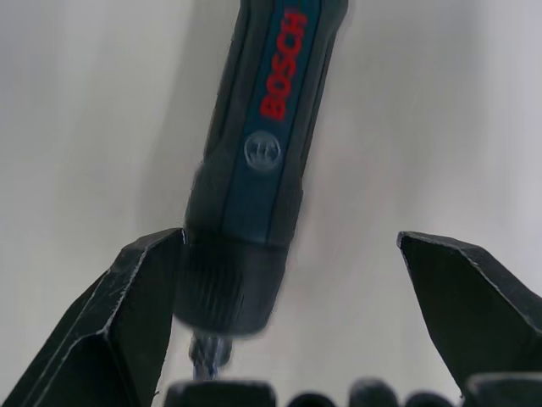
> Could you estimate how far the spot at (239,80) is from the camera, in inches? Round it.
About 4 inches.
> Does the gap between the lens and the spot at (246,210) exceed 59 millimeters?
Yes.
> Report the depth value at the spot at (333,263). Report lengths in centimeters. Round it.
About 12 centimeters.
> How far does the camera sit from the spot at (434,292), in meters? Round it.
About 0.08 meters.
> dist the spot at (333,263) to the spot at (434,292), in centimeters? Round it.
About 4 centimeters.
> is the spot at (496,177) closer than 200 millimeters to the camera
Yes.
